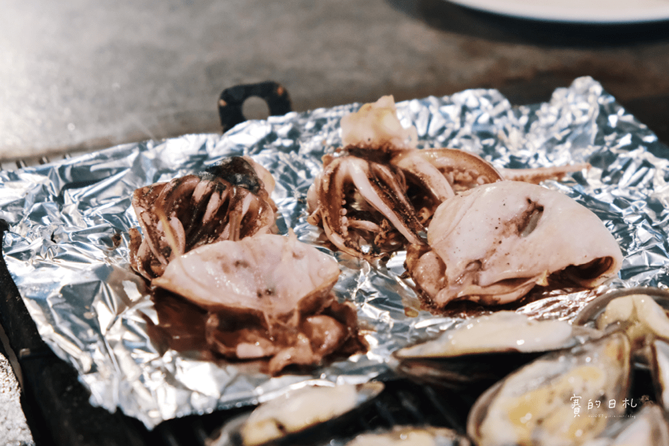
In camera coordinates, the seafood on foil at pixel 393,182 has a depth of 34.2 cm.
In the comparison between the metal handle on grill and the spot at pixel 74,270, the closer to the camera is the spot at pixel 74,270.
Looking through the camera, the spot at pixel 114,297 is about 30.3 cm away.
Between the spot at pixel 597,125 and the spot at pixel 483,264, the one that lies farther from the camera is the spot at pixel 597,125.
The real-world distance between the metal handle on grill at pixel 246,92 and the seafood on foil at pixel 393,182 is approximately 14.1 cm.
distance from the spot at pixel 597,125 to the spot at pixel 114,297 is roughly 30.4 cm
